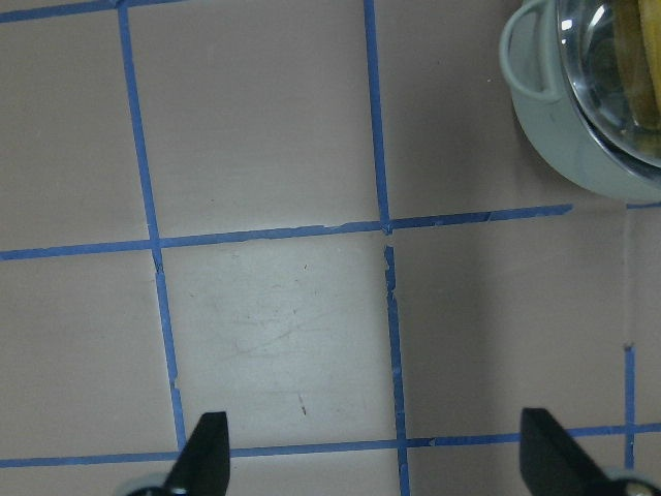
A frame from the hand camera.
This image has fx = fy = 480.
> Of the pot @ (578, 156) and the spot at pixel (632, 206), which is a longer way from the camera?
the spot at pixel (632, 206)
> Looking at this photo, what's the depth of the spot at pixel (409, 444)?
20 in
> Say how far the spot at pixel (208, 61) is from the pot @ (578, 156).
13 in
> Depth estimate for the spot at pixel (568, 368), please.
19 in
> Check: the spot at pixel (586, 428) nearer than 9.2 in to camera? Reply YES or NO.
NO
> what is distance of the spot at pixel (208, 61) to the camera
18 in
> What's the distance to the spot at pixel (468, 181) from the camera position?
18 in
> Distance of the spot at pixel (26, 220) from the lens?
19 in
